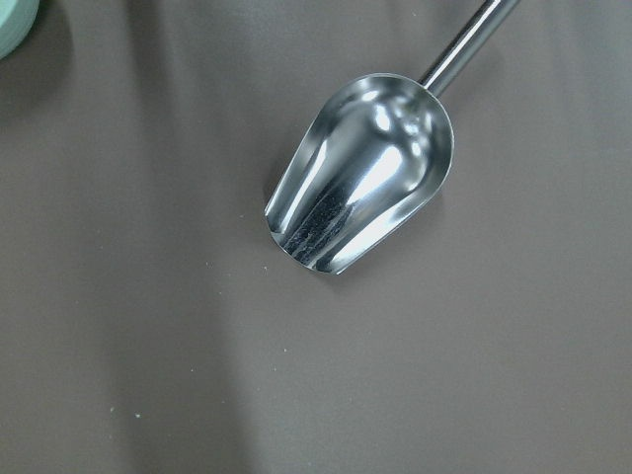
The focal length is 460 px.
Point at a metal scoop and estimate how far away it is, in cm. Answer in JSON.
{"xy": [360, 197], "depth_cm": 32.5}
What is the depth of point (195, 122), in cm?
34.1
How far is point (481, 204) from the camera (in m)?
0.351
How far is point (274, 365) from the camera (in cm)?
34.0
